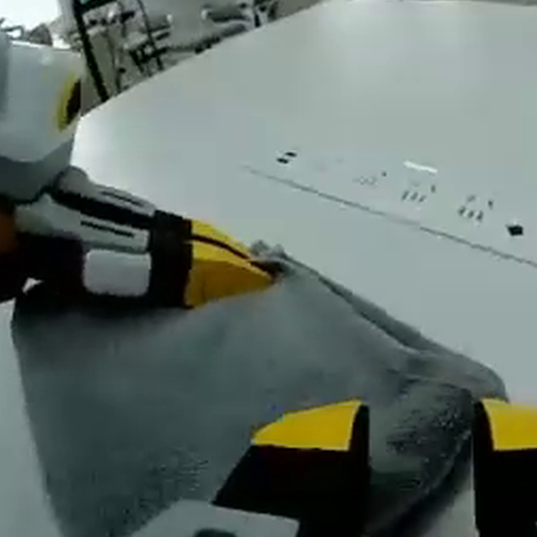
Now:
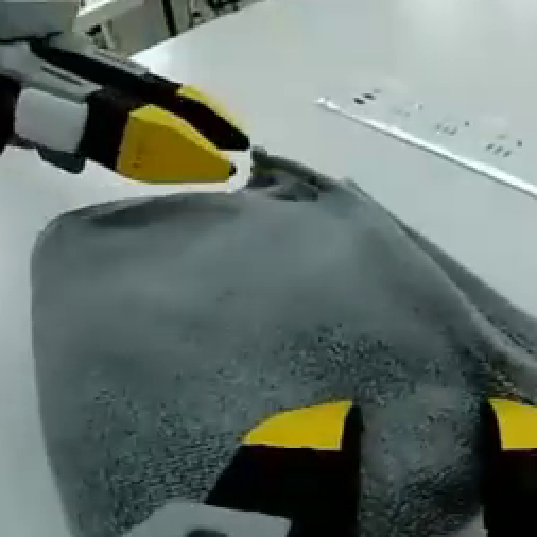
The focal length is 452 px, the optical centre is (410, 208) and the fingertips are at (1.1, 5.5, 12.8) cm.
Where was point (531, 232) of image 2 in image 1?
[448, 272]
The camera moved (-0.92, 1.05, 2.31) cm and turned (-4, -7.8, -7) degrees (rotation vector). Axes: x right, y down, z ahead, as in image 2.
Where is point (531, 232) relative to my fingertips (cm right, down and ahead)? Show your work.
Match in image 1: (448, 272)
Lens distortion: too large to triangulate
Estimated depth ≈ 22.0 cm
Right of the camera = (x - centre x) × depth / focal length = (531 - 410) × 22.0 / 452 = 5.9 cm
Down from the camera = (y - centre y) × depth / focal length = (232 - 208) × 22.0 / 452 = 1.2 cm
From the fingertips = (right, down, depth) - fingertips = (5.9, 1.2, 22.0) - (1.1, 5.5, 12.8) = (4.8, -4.3, 9.2) cm
Is that point where the fingertips would close? no
